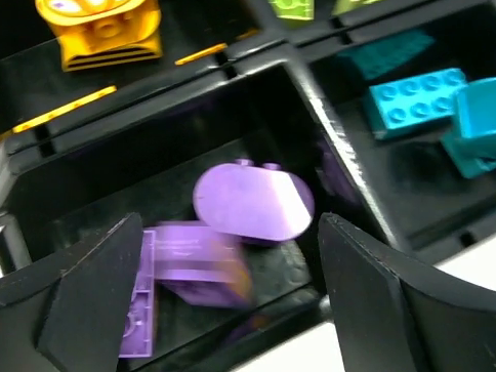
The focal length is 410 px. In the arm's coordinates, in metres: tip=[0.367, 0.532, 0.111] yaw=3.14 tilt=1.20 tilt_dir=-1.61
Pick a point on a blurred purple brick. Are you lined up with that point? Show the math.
Blurred purple brick: at (196, 264)
Going straight down, the gripper lands at: (219, 246)
Gap right in the picture: about -0.011 m
Gap up in the picture: about -0.010 m
Picture right, in the arm's axes = (cos(yaw), sin(yaw)) = (cos(3.14), sin(3.14)) = (-1.000, 0.002)
Picture up, in the arm's axes = (-sin(yaw), cos(yaw)) = (-0.002, -1.000)
Move = gap right * picture right + gap up * picture up = -0.011 * (-1.000, 0.002) + (-0.010) * (-0.002, -1.000) = (0.011, 0.010) m
Target = tip + move = (0.367, 0.532) + (0.011, 0.010) = (0.378, 0.542) m
Distance to move = sqrt(0.011^2 + 0.010^2) = 0.015 m
Lined up (within 0.02 m)? 0.015 < 0.02, so yes
